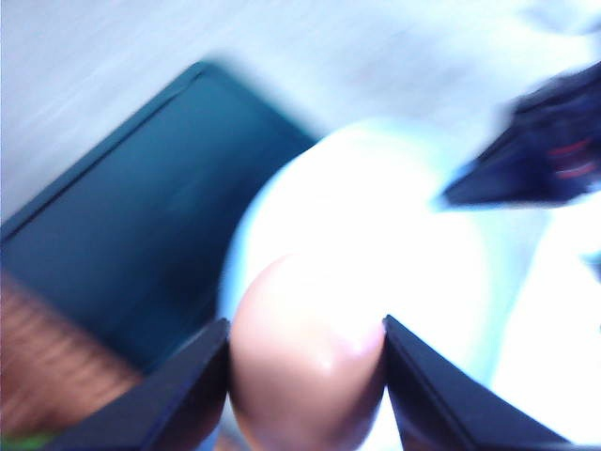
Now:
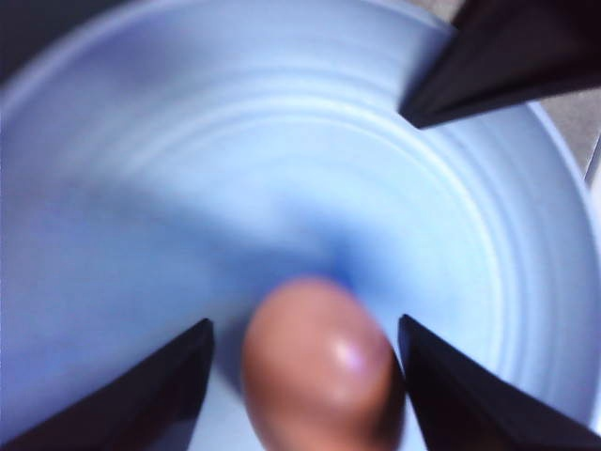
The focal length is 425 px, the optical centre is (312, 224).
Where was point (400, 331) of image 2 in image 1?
on the gripper
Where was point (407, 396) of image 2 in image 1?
on the gripper
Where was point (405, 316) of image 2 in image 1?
on the gripper
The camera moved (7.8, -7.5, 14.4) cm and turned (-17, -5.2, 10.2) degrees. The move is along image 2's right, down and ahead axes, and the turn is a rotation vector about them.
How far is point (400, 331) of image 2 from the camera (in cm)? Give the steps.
In image 1: it moves with the camera, so can't triangulate
Depth ≈ 12.2 cm
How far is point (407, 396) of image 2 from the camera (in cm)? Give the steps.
In image 1: it moves with the camera, so can't triangulate
Depth ≈ 11.5 cm
